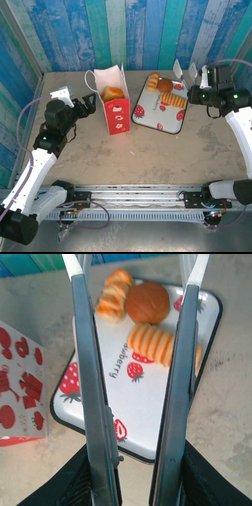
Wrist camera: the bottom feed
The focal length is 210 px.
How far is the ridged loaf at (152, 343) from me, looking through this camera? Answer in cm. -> 37.9 cm
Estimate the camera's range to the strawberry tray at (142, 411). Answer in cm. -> 39.1 cm
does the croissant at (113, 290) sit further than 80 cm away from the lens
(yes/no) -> no
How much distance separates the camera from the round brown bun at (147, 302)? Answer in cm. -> 39.8 cm
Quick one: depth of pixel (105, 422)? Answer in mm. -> 80 mm
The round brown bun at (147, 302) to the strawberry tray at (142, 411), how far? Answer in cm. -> 21.1 cm
